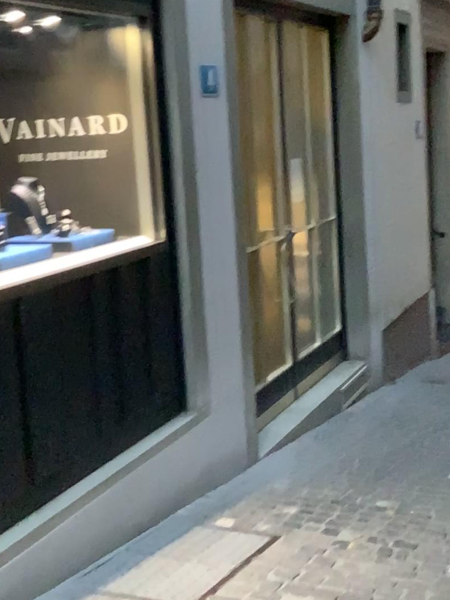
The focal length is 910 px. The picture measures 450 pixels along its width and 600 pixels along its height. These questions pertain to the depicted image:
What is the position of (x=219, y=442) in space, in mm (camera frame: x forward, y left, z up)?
(4748, 27, -724)

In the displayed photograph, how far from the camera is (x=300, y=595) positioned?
3.33 m

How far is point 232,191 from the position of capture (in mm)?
4734

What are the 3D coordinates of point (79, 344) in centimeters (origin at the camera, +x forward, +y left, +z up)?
(369, 59, -18)

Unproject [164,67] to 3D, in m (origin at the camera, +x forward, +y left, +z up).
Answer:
(4.19, 0.28, 1.09)

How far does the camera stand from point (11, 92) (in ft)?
14.7

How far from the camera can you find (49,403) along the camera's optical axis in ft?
11.6

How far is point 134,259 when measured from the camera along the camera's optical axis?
4.03 m

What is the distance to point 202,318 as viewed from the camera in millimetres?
4529

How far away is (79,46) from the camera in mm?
4202

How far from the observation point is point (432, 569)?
3583 mm

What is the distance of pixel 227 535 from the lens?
3994 millimetres
